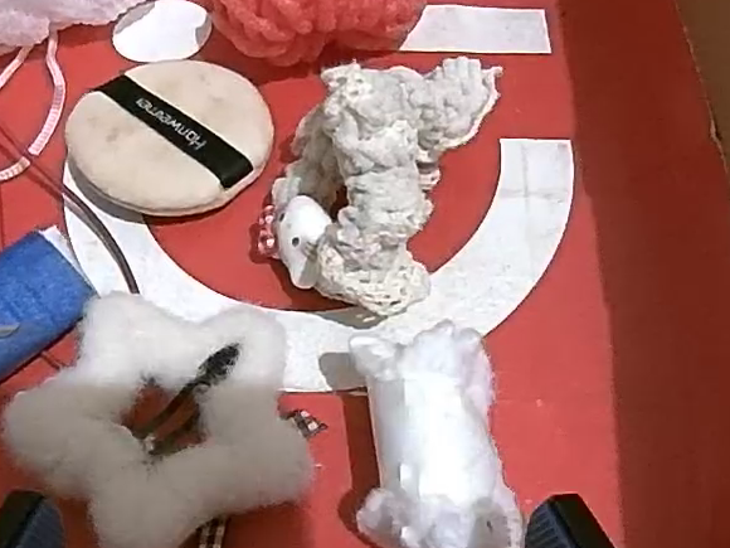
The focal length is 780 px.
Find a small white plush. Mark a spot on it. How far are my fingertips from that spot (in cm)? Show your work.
Where the fingertips would meet: at (295, 516), depth ≈ 12.9 cm
Small white plush: at (61, 428), depth ≈ 15.3 cm
Forward = object depth − fingertip depth = 15.3 − 12.9 = 2.4 cm
Right of the fingertips ≈ -4.8 cm
Down from the fingertips ≈ -1.0 cm
Distance = √(forward² + right² + down²) = √(2.4² + (-4.8)² + (-1.0)²) = 5.5 cm
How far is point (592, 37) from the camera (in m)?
0.21
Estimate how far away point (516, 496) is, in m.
0.15
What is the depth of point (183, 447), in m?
0.15
